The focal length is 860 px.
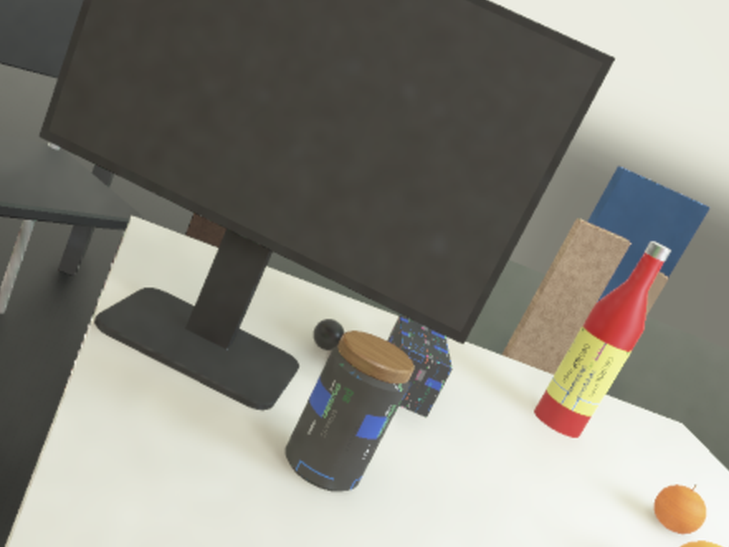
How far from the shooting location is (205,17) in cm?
90.7

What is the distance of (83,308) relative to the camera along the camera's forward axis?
239.8 centimetres

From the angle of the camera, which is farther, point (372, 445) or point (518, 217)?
point (518, 217)

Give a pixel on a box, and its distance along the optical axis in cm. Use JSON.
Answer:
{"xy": [425, 362], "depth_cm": 107.6}

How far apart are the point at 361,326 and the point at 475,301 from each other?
1.341 feet

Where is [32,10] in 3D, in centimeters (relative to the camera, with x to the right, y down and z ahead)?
(-72.4, -57.3, 185.4)

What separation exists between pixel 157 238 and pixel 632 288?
691 mm

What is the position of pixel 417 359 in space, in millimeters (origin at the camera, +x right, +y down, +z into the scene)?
(66, 108, 1075)

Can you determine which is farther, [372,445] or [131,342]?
[131,342]

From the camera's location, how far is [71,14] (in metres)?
1.922

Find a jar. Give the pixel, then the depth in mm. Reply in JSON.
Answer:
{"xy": [349, 412], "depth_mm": 793}

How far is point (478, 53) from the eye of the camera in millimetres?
875

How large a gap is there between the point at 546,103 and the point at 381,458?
1.350 ft

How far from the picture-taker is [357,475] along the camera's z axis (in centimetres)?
82.7

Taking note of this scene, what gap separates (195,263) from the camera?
49.17 inches

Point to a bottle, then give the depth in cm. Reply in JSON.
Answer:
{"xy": [599, 349], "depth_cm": 123.1}

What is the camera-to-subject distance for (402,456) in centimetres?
96.4

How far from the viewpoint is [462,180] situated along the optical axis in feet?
2.965

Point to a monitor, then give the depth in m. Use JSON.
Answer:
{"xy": [309, 121], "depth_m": 0.914}

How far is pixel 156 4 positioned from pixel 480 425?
2.179 feet

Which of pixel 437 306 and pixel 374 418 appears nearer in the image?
pixel 374 418
